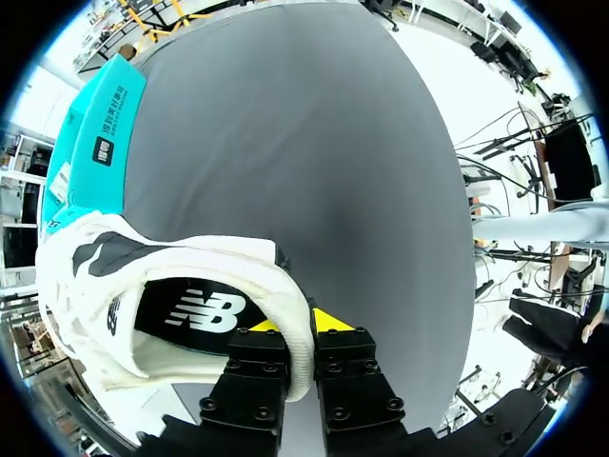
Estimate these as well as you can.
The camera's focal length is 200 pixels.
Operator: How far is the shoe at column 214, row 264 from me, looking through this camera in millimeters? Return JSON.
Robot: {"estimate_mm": 86}
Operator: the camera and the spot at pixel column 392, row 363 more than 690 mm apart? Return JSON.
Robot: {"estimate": false}
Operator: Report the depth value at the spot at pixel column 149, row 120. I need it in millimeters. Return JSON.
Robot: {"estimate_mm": 301}
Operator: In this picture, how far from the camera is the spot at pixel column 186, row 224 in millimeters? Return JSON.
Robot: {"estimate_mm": 293}
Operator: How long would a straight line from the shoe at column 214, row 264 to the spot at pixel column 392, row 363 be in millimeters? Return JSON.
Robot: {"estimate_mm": 354}
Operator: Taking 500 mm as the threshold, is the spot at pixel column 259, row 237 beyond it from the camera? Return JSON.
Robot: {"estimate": false}
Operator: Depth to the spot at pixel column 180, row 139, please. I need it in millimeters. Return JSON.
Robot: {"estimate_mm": 296}
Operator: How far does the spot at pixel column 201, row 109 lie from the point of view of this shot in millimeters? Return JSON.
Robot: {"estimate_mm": 296}
